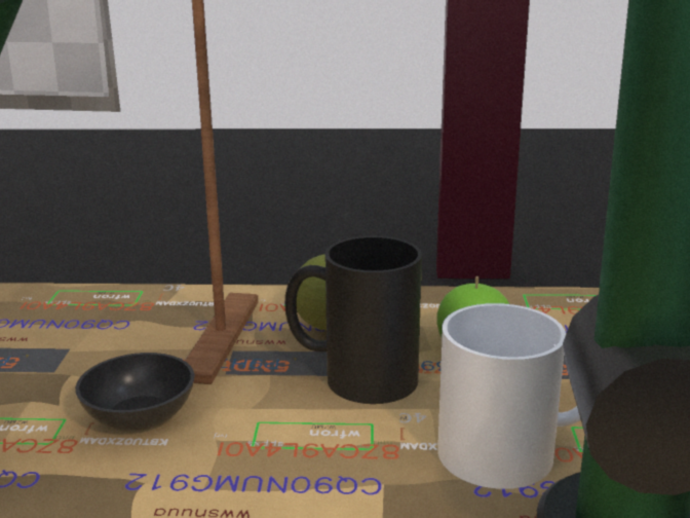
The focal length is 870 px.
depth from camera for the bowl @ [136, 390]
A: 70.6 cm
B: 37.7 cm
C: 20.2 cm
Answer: A: 70.6 cm
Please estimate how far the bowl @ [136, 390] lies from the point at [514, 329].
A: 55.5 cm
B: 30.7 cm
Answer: B: 30.7 cm
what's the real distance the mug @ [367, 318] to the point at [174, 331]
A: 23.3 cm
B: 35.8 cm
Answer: A: 23.3 cm
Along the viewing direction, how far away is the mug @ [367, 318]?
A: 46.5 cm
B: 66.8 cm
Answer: B: 66.8 cm
